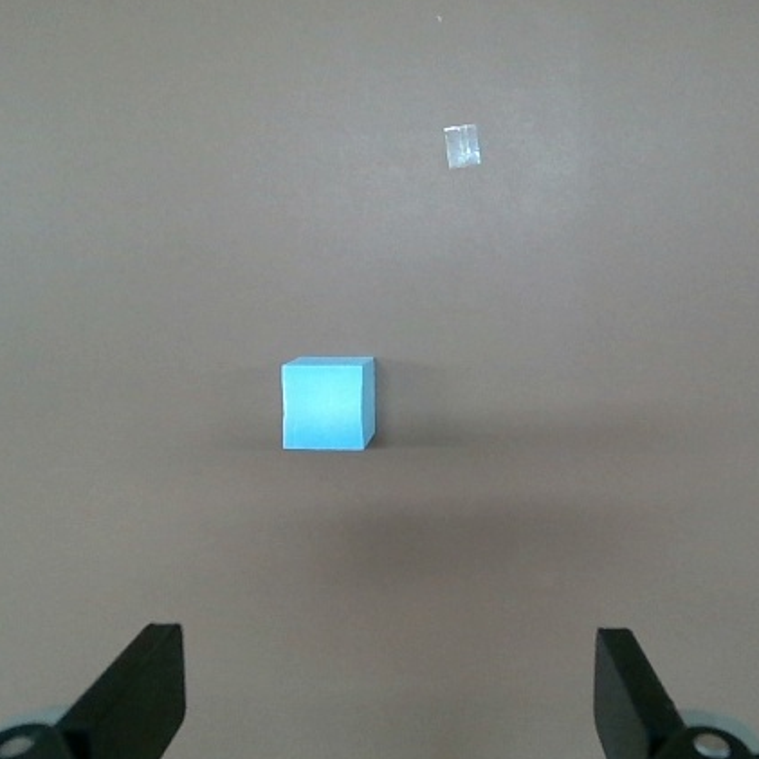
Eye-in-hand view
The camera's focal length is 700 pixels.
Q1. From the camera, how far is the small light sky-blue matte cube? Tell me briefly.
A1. 0.496 meters, roughly.

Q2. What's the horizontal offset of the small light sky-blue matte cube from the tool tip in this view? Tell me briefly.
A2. Should be 0.066 meters to the left.

